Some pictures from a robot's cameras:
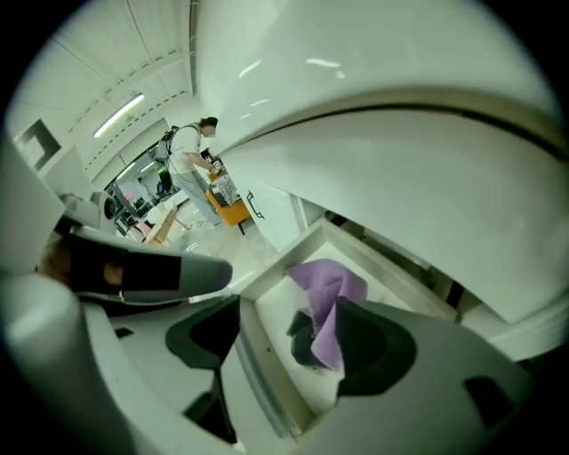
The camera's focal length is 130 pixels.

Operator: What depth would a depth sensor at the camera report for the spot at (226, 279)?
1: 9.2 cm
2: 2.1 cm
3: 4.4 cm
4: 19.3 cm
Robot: 1
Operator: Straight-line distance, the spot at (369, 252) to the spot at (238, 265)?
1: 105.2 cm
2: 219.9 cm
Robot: 1
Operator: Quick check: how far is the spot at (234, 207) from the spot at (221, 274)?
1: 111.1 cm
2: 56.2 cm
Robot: 1
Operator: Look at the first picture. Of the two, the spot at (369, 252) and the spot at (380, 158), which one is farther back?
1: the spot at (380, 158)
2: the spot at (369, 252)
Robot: 2
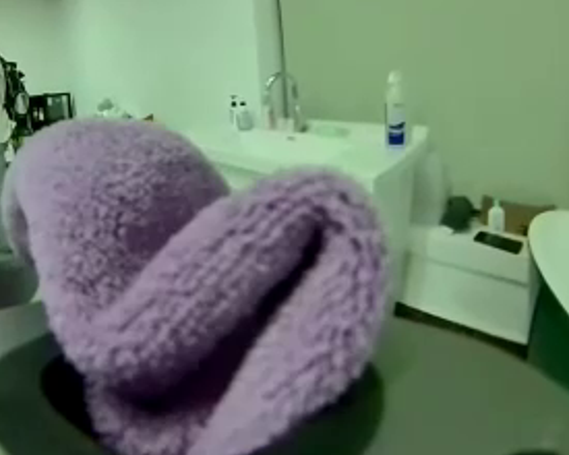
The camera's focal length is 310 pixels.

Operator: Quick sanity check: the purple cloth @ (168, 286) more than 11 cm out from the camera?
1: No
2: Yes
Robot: 1
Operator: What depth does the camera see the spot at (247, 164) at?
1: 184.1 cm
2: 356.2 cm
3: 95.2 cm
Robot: 3
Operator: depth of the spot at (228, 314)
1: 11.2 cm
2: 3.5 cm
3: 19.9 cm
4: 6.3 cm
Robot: 4
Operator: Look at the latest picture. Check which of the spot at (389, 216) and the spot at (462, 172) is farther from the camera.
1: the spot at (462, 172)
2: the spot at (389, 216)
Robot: 1
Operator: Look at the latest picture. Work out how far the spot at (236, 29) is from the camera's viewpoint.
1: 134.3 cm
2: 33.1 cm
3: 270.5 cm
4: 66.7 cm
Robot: 1
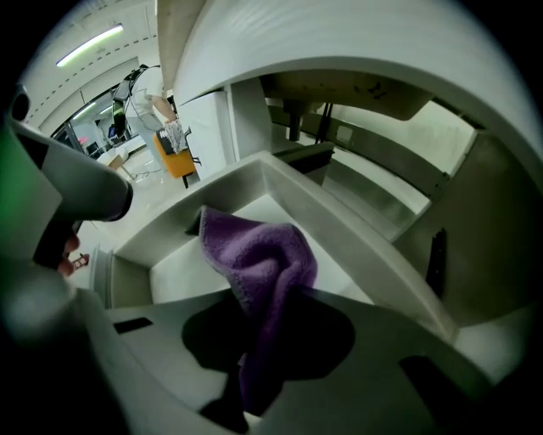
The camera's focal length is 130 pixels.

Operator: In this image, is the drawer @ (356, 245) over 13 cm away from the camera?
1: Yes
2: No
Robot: 2
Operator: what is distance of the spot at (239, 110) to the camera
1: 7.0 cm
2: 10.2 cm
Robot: 2
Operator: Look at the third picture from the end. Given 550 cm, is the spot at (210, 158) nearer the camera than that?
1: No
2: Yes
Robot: 2
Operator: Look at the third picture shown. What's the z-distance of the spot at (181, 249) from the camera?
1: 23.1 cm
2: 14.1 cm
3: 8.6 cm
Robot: 2
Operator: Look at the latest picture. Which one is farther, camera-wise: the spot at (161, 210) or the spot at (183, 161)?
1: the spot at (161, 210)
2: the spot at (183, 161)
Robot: 2
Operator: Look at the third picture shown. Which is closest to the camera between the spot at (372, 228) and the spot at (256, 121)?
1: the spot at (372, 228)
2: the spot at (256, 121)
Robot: 1
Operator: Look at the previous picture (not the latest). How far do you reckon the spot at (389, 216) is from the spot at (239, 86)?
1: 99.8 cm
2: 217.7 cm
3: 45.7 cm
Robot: 1
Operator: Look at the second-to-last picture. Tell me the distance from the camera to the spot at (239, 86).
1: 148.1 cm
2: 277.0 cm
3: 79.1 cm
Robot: 1
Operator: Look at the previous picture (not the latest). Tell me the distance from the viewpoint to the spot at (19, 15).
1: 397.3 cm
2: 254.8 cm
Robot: 2
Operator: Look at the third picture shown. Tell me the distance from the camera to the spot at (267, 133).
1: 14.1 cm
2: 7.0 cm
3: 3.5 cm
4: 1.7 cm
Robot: 1
